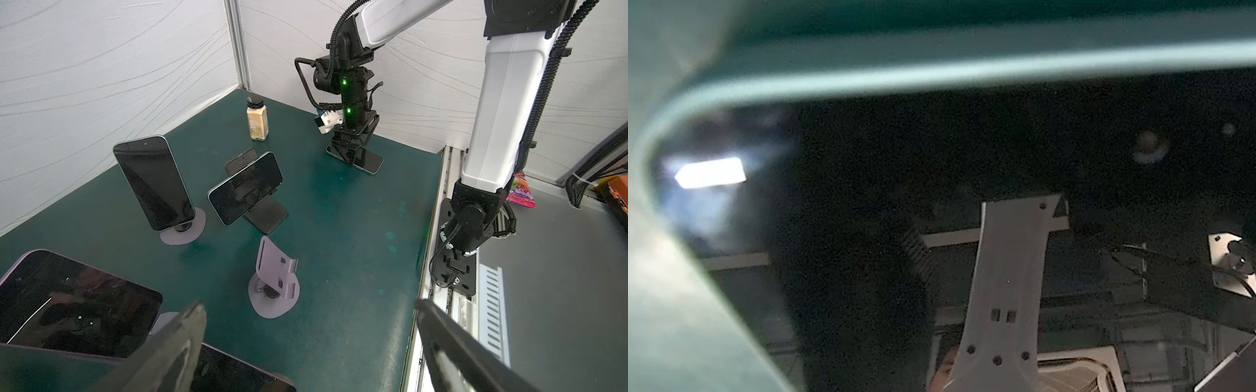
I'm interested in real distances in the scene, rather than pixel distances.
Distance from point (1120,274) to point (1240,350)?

22mm

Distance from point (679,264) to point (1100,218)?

48mm

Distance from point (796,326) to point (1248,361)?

61mm

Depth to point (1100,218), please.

61mm

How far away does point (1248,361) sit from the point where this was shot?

71mm

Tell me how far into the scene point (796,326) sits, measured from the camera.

76mm

